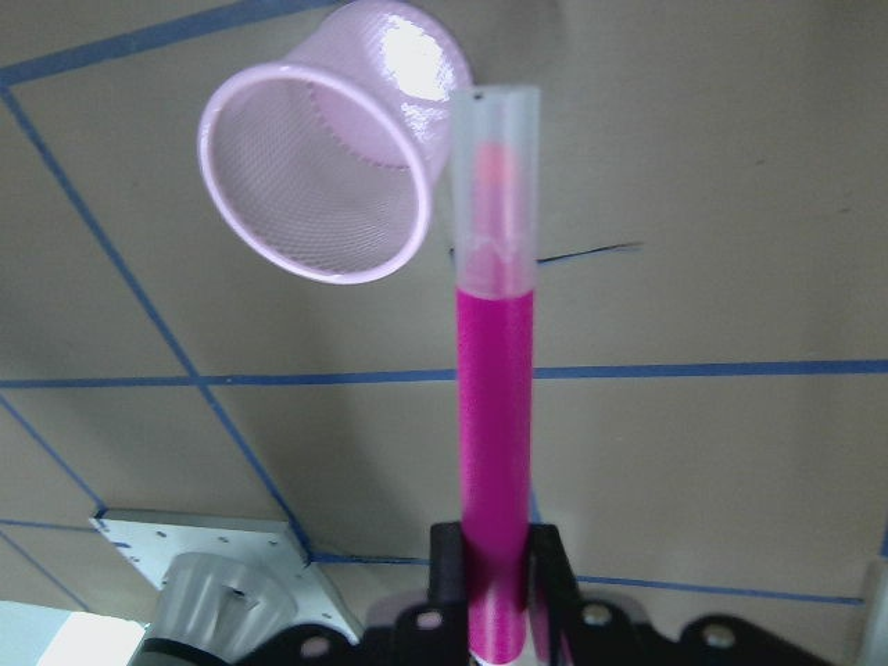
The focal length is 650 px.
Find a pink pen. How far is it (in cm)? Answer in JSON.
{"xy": [494, 117], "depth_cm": 10.6}
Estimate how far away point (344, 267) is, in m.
0.27
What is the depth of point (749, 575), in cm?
50.4
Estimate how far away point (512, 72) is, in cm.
29.4
